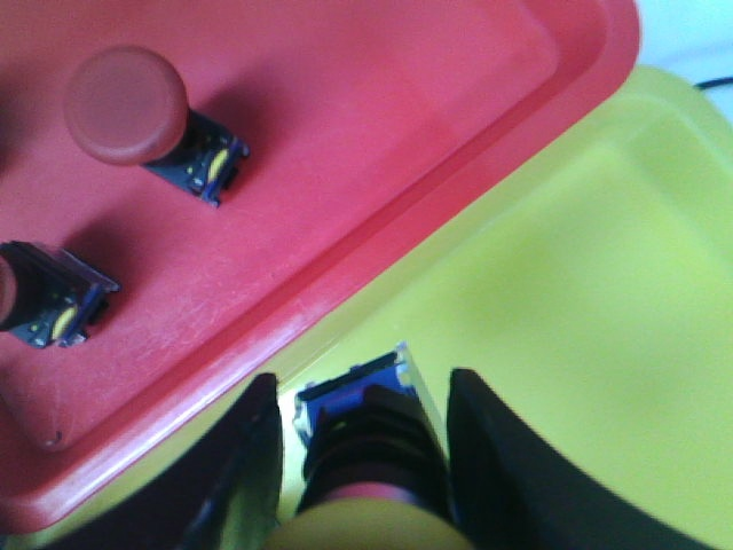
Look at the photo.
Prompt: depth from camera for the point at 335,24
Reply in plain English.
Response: About 254 millimetres.

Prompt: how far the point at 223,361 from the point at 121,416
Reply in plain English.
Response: Roughly 54 millimetres.

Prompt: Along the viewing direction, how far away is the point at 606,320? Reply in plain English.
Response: It's roughly 239 millimetres from the lens.

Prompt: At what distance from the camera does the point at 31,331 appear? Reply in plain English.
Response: 206 millimetres, roughly.

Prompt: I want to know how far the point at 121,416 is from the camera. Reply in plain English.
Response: Looks like 230 millimetres.

